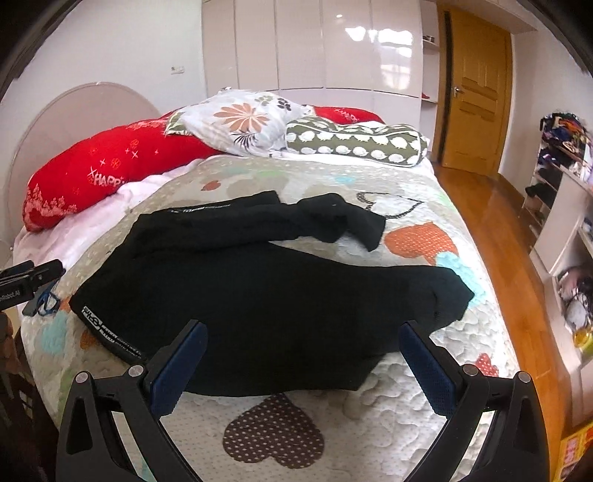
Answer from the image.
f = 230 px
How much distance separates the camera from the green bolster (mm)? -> The green bolster lies at roughly 558 mm from the camera.
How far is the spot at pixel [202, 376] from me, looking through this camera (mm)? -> The distance between the camera and the spot at pixel [202, 376] comes out to 161 mm.
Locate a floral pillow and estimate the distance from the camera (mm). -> [241, 122], 611 mm
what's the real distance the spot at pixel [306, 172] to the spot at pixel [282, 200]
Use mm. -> The actual distance between the spot at pixel [306, 172] and the spot at pixel [282, 200] is close to 127 mm.
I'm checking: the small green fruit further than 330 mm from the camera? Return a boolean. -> I can't find the small green fruit in this picture.
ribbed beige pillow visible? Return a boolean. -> False
